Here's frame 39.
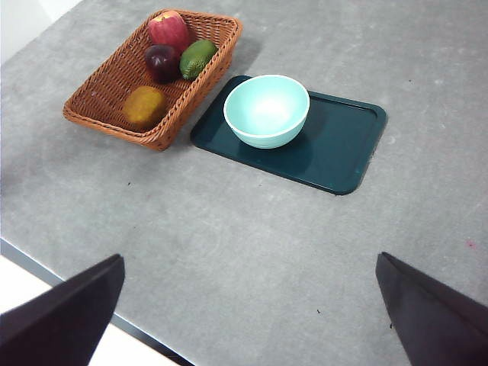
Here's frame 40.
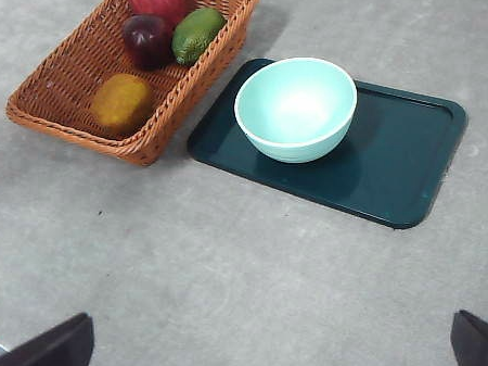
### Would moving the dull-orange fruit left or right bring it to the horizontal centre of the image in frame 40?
right

